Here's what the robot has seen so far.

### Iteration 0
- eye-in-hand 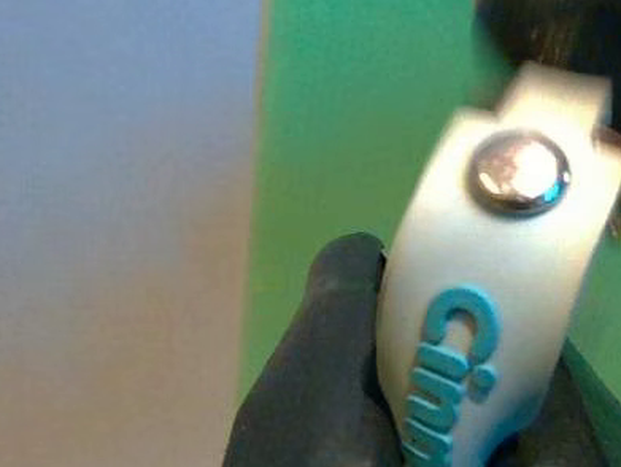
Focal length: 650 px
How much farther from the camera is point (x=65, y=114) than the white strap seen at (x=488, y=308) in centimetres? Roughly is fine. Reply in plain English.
About 15 cm.
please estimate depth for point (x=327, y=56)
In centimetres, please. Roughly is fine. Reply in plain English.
Depth: 19 cm.
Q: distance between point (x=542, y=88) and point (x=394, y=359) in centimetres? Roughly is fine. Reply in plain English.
approx 3 cm

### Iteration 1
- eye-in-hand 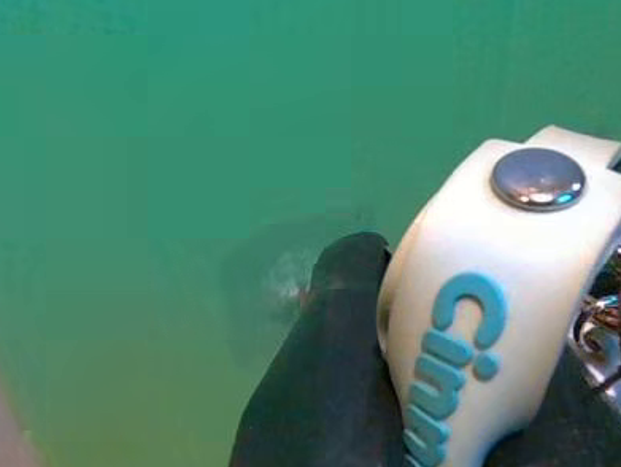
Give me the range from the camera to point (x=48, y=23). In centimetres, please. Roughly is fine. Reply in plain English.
Point (x=48, y=23) sits about 16 cm away.
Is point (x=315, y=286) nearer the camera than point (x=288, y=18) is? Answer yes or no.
Yes

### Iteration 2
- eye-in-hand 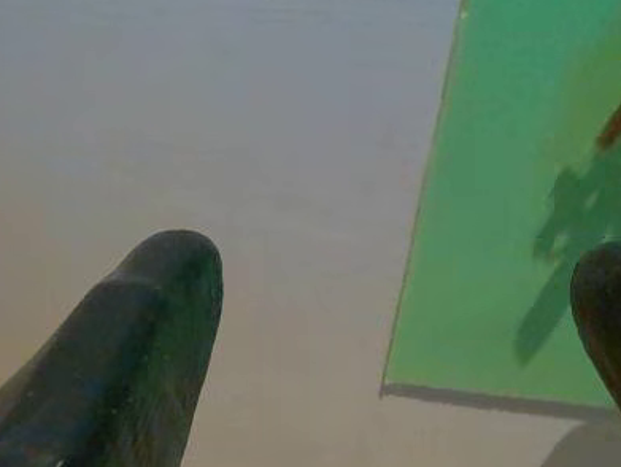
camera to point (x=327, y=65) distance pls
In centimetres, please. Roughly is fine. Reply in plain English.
The camera is 27 cm from point (x=327, y=65).
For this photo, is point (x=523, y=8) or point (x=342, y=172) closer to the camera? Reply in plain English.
Point (x=523, y=8), it seems.
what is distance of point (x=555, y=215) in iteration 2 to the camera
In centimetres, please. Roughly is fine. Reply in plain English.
Its depth is about 31 cm.
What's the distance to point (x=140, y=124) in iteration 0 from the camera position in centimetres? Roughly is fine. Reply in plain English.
Approximately 21 cm.
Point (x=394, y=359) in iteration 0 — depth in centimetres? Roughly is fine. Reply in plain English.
About 6 cm.
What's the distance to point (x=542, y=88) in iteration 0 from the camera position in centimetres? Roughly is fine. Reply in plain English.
About 7 cm.
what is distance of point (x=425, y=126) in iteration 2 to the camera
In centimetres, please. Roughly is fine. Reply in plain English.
I'd estimate 28 cm.
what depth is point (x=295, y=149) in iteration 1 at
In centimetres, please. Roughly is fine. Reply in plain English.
Roughly 20 cm from the viewpoint.
